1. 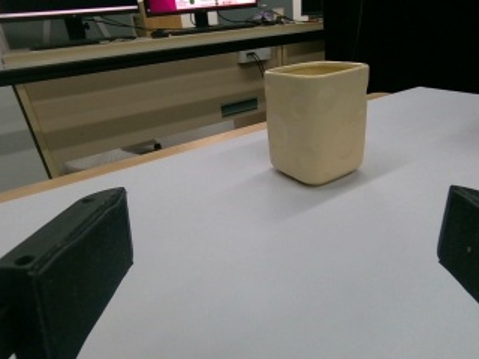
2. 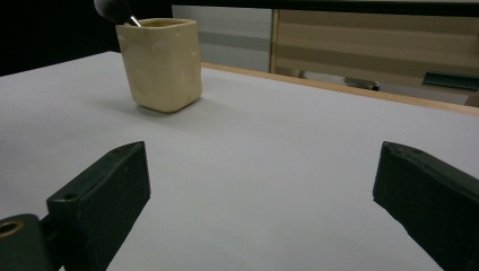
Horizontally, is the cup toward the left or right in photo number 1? right
